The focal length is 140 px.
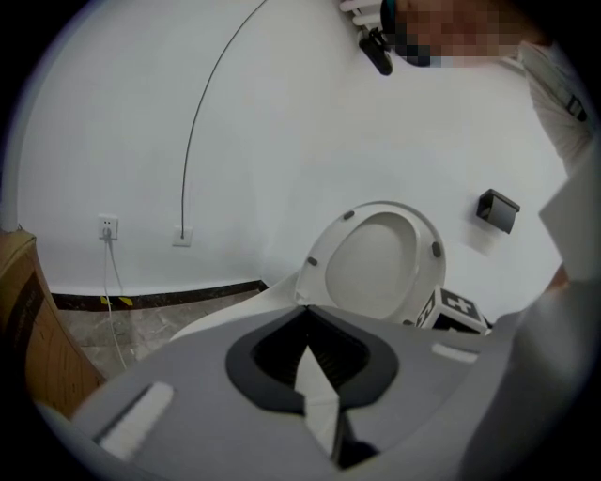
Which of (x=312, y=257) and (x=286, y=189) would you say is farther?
(x=286, y=189)

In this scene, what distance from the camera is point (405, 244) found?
326 millimetres

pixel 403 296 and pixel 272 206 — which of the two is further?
pixel 272 206

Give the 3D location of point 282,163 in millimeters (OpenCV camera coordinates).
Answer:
(-112, -466, 807)

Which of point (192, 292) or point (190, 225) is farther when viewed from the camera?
point (192, 292)

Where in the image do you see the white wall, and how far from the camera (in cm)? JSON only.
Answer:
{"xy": [281, 123], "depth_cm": 67.5}

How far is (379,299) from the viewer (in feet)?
1.073

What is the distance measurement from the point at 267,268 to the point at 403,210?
35.67 inches

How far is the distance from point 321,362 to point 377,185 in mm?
784

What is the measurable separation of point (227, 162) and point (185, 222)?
1.127 ft

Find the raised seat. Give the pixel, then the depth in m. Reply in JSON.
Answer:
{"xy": [381, 259], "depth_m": 0.363}

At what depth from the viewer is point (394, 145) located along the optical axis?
603mm

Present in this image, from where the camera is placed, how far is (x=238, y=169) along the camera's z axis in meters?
0.638

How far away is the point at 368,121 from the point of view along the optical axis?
2.227ft

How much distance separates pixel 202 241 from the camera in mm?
640

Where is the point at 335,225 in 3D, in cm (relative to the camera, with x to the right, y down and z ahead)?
(11.3, -4.4, 44.4)

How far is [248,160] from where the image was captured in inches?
25.63

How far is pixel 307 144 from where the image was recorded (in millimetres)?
871

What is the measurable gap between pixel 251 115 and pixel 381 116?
757 millimetres
